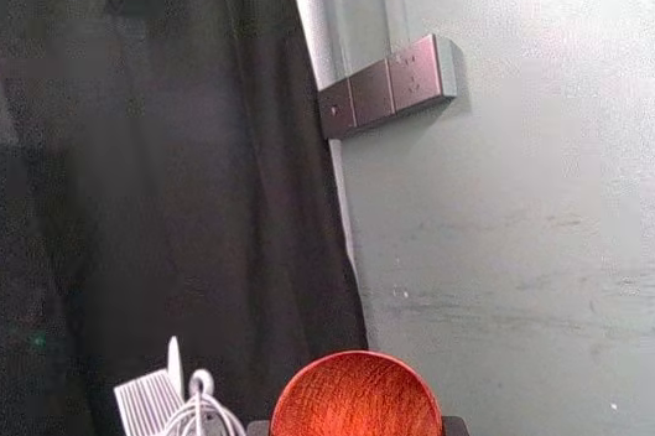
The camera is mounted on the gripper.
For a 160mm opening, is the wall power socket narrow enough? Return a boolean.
true
